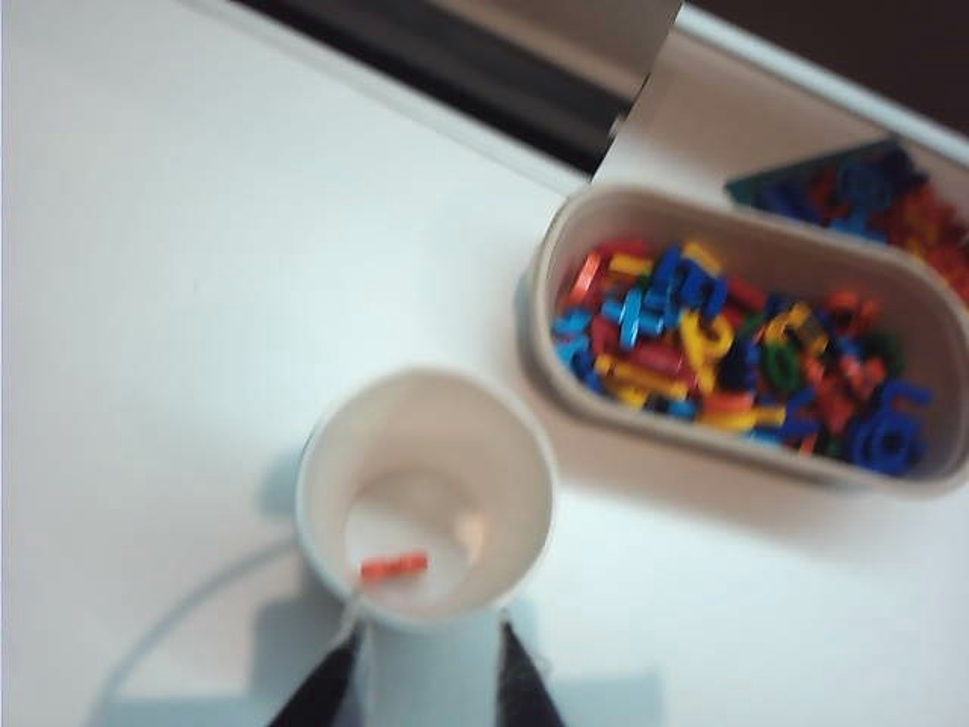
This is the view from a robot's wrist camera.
| the oval tray at <565, 241> horizontal offset from tool tip (inches; use signs: + is right) | +1.4 |
| the paper cup at <426, 491> left-right relation to gripper | left |
| forward distance from fingertips along the gripper's pointing direction to the oval tray at <565, 241> (inches) | 8.6 |
| the paper cup at <426, 491> depth (from camera) (inches) | 10.6 |
